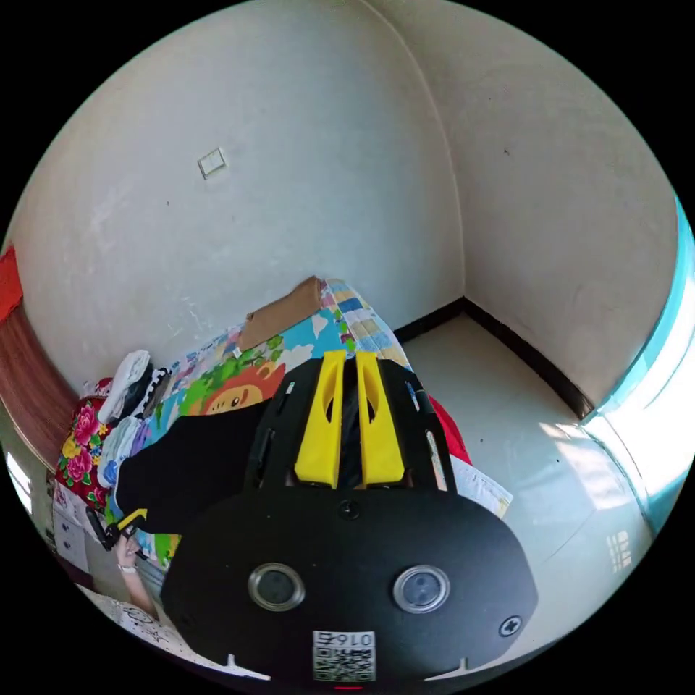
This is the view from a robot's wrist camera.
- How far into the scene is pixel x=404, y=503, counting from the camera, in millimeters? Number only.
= 46
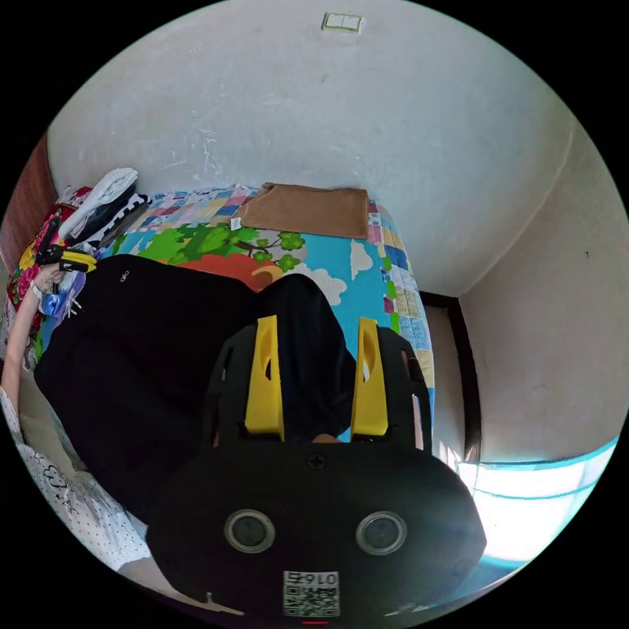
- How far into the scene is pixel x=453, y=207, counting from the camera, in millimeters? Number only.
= 662
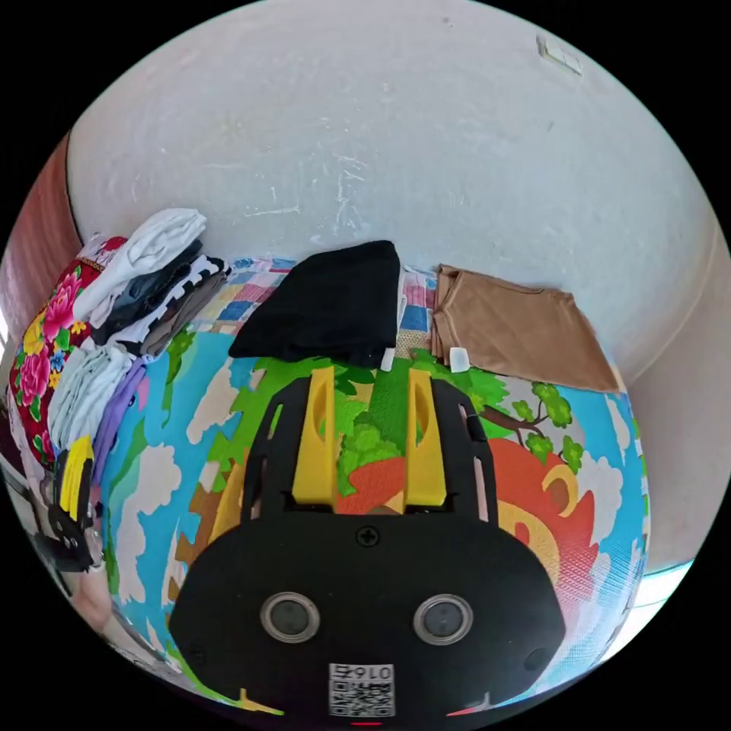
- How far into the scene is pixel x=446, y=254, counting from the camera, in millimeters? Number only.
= 535
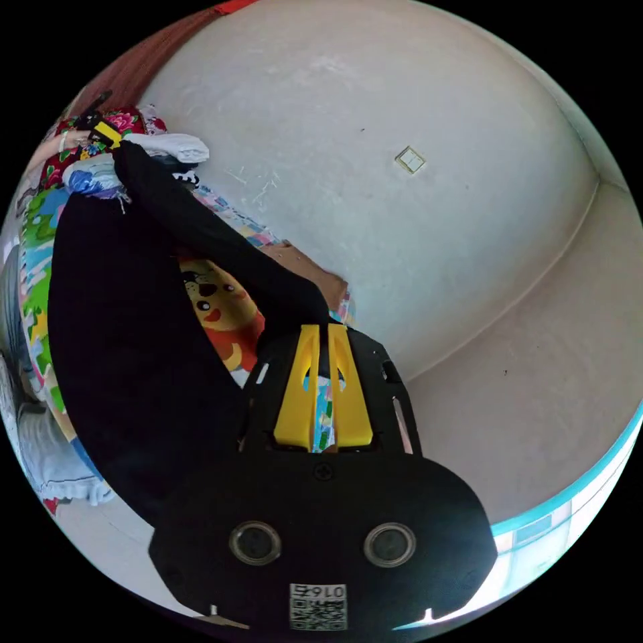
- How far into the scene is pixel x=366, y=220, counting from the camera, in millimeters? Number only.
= 906
